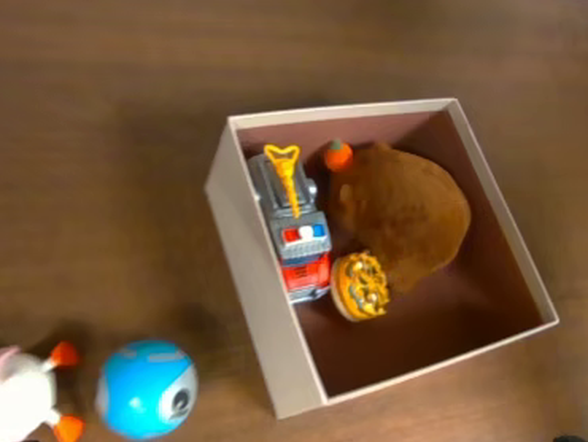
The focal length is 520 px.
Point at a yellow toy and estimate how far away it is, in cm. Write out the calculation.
Position in the image: (359, 291)
Edge pixels: (351, 255), (367, 319)
Size in the image = √((367 - 351)² + (319 - 255)²) = 66 px
Real size ≈ 4.8 cm
Depth = focal length · real size / size in the image = 520 · 4.8 / 66 = 37.8 cm
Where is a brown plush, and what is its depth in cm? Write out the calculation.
Position in the image: (399, 204)
Edge pixels: (355, 152), (447, 262)
Size in the image = √((447 - 355)² + (262 - 152)²) = 143 px
Real size ≈ 11.1 cm
Depth = focal length · real size / size in the image = 520 · 11.1 / 143 = 40.4 cm
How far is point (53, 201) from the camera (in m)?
0.371
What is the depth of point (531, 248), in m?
0.507
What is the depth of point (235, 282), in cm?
39.2
